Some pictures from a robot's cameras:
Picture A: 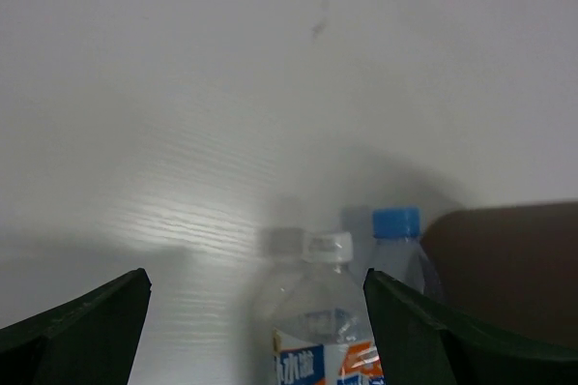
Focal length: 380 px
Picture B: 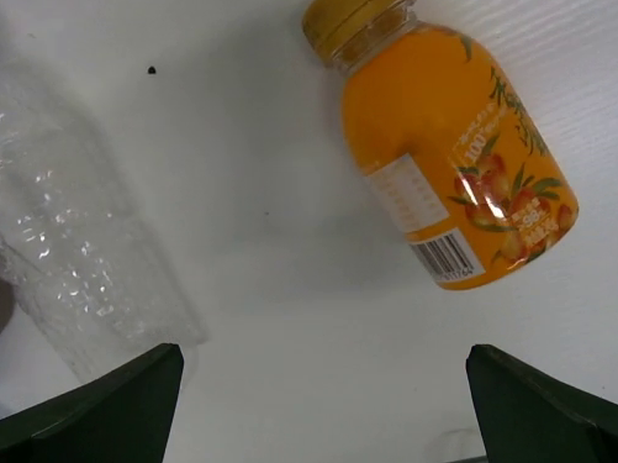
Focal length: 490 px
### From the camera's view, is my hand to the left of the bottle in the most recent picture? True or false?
false

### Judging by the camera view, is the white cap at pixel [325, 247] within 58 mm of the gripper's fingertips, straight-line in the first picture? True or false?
false

